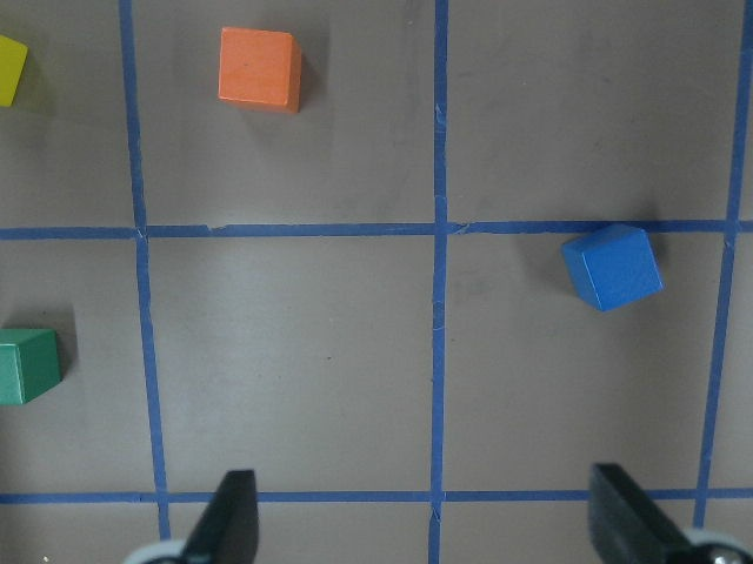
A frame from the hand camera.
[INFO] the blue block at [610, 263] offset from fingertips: 6.1 inches right, 1.9 inches up, 9.6 inches forward
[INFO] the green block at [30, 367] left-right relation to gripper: left
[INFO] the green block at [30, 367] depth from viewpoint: 16.8 inches
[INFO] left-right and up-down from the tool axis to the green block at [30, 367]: 11.3 inches left, 1.3 inches down
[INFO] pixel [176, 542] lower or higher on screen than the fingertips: lower
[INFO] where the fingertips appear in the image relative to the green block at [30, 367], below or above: below
